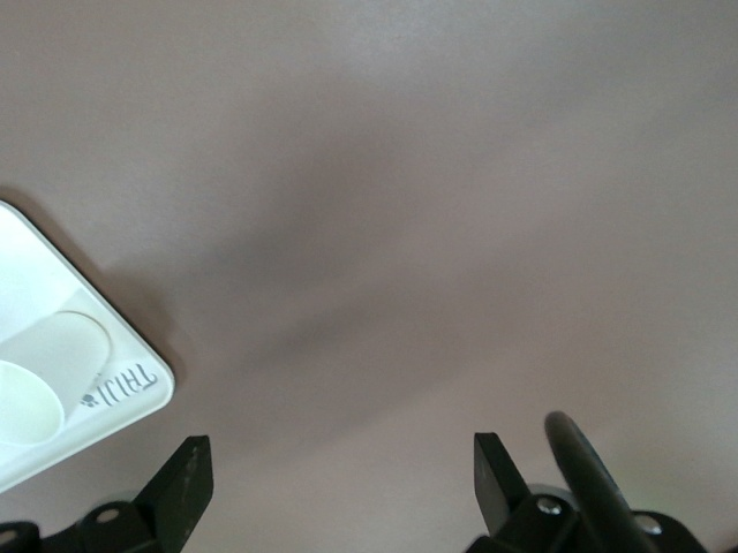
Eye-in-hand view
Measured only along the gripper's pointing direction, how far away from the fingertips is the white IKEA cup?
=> 15.1 cm.
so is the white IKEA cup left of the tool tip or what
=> Yep.
